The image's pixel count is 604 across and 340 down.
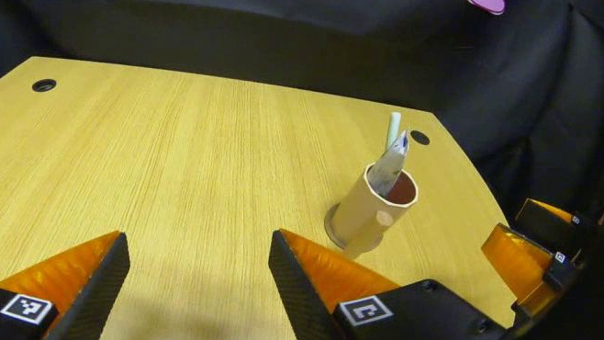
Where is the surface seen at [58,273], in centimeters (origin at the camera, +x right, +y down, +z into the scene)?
(-8.4, 5.1, 7.5)

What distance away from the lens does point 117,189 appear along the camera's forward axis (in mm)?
296

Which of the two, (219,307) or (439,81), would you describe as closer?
(219,307)

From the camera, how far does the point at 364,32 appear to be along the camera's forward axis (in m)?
0.524

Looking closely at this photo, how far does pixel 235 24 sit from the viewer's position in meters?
0.466

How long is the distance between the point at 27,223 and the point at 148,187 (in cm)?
16.1

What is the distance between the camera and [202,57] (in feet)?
1.636

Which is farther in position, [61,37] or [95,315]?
[61,37]

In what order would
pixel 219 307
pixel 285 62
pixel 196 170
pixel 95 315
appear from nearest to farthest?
pixel 95 315
pixel 219 307
pixel 196 170
pixel 285 62

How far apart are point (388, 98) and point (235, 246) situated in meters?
0.525

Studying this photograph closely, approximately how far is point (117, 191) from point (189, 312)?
18.3cm

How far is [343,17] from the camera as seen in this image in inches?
19.50

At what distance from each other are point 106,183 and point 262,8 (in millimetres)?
432

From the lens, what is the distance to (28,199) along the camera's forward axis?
0.744 ft

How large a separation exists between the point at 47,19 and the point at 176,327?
663 millimetres

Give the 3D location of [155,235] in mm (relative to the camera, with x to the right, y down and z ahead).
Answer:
(-152, 88, 283)

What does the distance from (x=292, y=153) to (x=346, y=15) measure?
32.4 cm

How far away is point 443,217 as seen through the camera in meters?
0.452

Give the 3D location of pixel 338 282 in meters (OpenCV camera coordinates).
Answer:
(0.017, 0.050, 0.107)

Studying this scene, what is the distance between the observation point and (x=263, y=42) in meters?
0.506

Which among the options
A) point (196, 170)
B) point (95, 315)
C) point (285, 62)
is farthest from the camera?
point (285, 62)

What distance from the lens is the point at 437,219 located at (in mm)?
445

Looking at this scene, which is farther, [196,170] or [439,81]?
[439,81]
